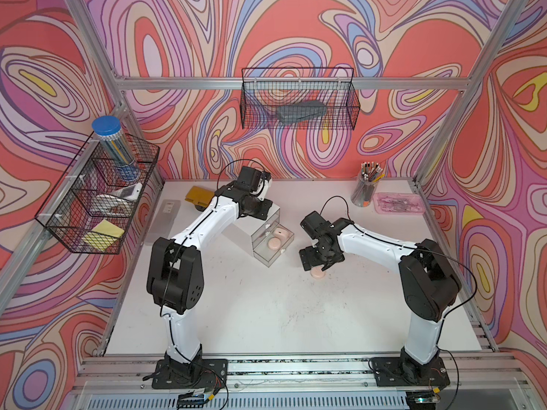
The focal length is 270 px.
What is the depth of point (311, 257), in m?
0.832
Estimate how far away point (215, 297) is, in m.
0.904
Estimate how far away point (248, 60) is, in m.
0.883
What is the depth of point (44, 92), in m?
0.650
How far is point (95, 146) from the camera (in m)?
0.785
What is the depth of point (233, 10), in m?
0.781
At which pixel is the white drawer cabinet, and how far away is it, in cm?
(247, 229), 88.2 cm
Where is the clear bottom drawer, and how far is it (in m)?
(268, 243), 0.997 m
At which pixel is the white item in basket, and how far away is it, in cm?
(131, 192), 74.4 cm
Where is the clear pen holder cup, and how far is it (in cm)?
(366, 184), 105.5 cm
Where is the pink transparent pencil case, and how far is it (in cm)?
(384, 203), 113.9 cm
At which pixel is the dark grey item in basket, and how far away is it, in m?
(299, 110), 0.900 m
